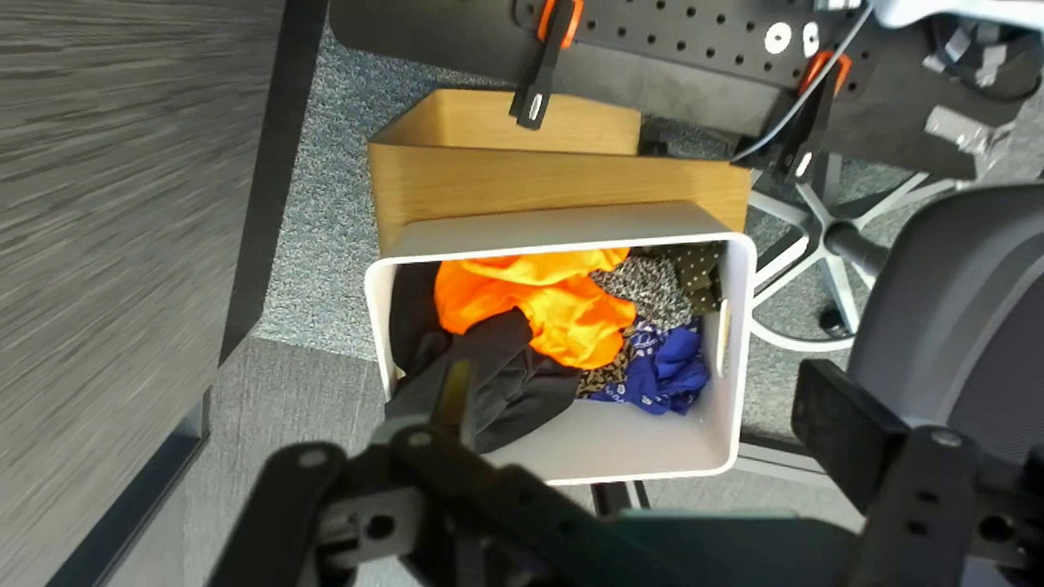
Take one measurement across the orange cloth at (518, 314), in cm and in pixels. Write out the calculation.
Real size ≈ 23.2 cm
Endpoints: (439, 320), (634, 306)
Apparent size = sqrt((634 - 439)^2 + (320 - 306)^2) = 196 px
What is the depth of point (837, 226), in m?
1.208
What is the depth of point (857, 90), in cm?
51.4
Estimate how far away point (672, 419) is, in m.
0.782
